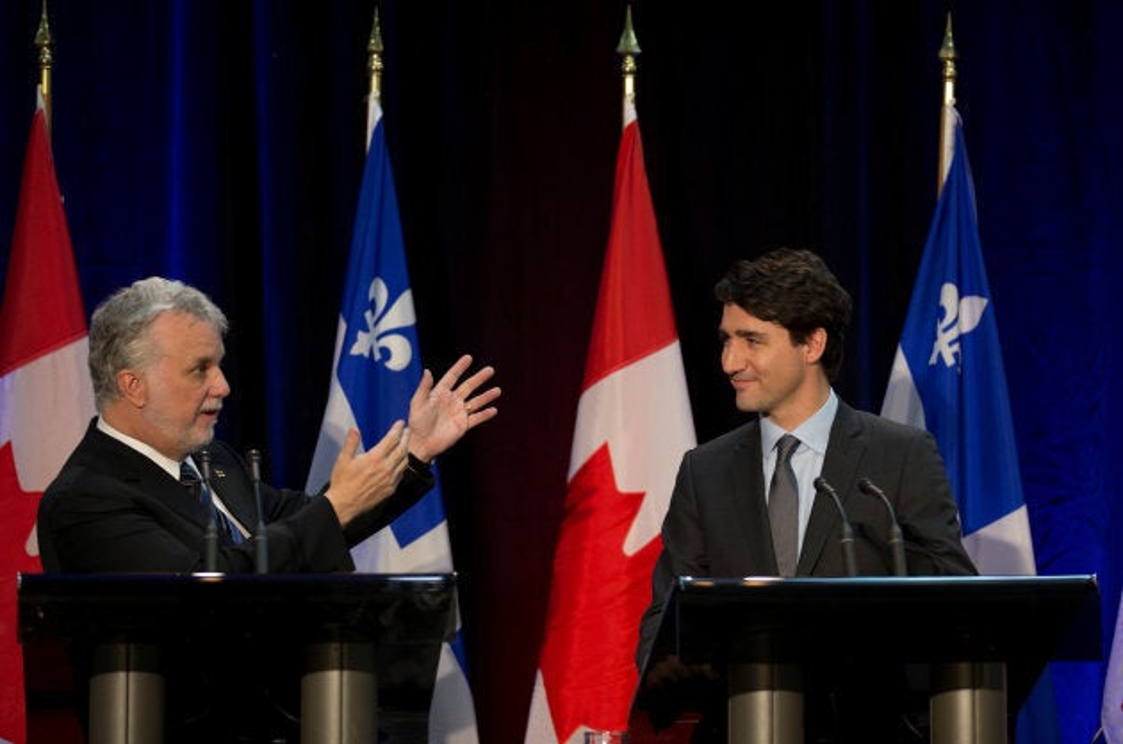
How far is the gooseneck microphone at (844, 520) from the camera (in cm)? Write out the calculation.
Opposite edges: (823, 477), (857, 576)
Physical size across the view ~ 19.0 cm
Apparent size = sqrt((857 - 823)**2 + (576 - 477)**2) = 105 px
Focal length ~ 3410 px
Depth = focal length * physical size / apparent size = 3410 * 19.0 / 105 = 617.0 cm
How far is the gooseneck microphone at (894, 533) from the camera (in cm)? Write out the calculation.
Opposite edges: (866, 477), (905, 576)
Physical size across the view ~ 19.3 cm
Apparent size = sqrt((905 - 866)**2 + (576 - 477)**2) = 106 px
Depth = focal length * physical size / apparent size = 3410 * 19.3 / 106 = 620.9 cm
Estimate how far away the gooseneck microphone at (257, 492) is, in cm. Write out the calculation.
Opposite edges: (254, 449), (262, 574)
Physical size across the view ~ 23.0 cm
Apparent size = sqrt((262 - 254)**2 + (574 - 449)**2) = 125 px
Depth = focal length * physical size / apparent size = 3410 * 23.0 / 125 = 627.4 cm
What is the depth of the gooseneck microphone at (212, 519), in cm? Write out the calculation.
Opposite edges: (206, 449), (212, 573)
Physical size across the view ~ 22.0 cm
Apparent size = sqrt((212 - 206)**2 + (573 - 449)**2) = 124 px
Depth = focal length * physical size / apparent size = 3410 * 22.0 / 124 = 605.0 cm
